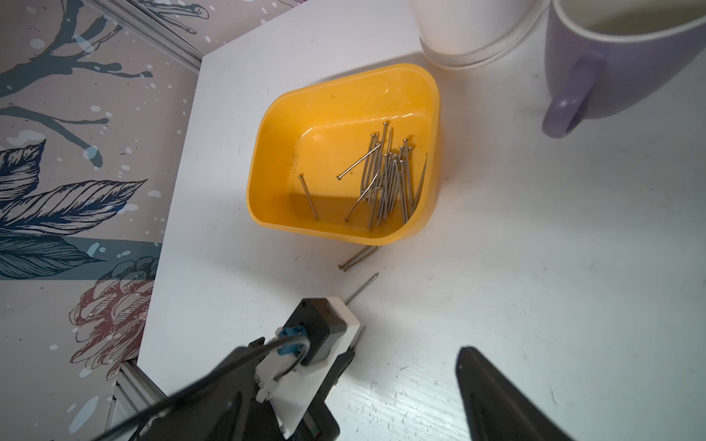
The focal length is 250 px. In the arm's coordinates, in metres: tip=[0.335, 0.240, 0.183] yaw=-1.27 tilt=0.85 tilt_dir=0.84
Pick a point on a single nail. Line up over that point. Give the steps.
Single nail: at (363, 286)
Going straight down, the gripper lands at: (446, 313)
Error right in the image: about -0.092 m
Error up in the image: about 0.022 m
Image right, in the arm's axes = (cos(yaw), sin(yaw)) = (cos(-1.27), sin(-1.27)) = (0.296, -0.955)
Image up, in the arm's axes = (-sin(yaw), cos(yaw)) = (0.955, 0.296)
Move = error right * image right + error up * image up = -0.092 * (0.296, -0.955) + 0.022 * (0.955, 0.296) = (-0.006, 0.094) m
Target = tip + move = (0.335, 0.240) + (-0.006, 0.094) = (0.329, 0.334) m
Distance to move = sqrt((-0.006)^2 + 0.094^2) = 0.094 m
Lined up before moving (within 0.02 m)? 0.094 >= 0.02, so no
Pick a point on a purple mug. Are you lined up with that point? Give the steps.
Purple mug: at (611, 57)
Going straight down, the gripper lands at: (446, 313)
Error right in the image: about 0.115 m
Error up in the image: about 0.138 m
Image right, in the arm's axes = (cos(yaw), sin(yaw)) = (cos(-1.27), sin(-1.27)) = (0.296, -0.955)
Image up, in the arm's axes = (-sin(yaw), cos(yaw)) = (0.955, 0.296)
Move = error right * image right + error up * image up = 0.115 * (0.296, -0.955) + 0.138 * (0.955, 0.296) = (0.166, -0.069) m
Target = tip + move = (0.335, 0.240) + (0.166, -0.069) = (0.501, 0.171) m
Distance to move = sqrt(0.166^2 + (-0.069)^2) = 0.180 m
Lined up (within 0.02 m)? 0.180 >= 0.02, so no
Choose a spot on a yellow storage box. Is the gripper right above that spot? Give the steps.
Yellow storage box: at (267, 153)
Going straight down, the gripper lands at: (446, 313)
Error right in the image: about -0.212 m
Error up in the image: about 0.189 m
Image right, in the arm's axes = (cos(yaw), sin(yaw)) = (cos(-1.27), sin(-1.27)) = (0.296, -0.955)
Image up, in the arm's axes = (-sin(yaw), cos(yaw)) = (0.955, 0.296)
Move = error right * image right + error up * image up = -0.212 * (0.296, -0.955) + 0.189 * (0.955, 0.296) = (0.118, 0.258) m
Target = tip + move = (0.335, 0.240) + (0.118, 0.258) = (0.453, 0.498) m
Distance to move = sqrt(0.118^2 + 0.258^2) = 0.284 m
Lined up (within 0.02 m)? 0.284 >= 0.02, so no
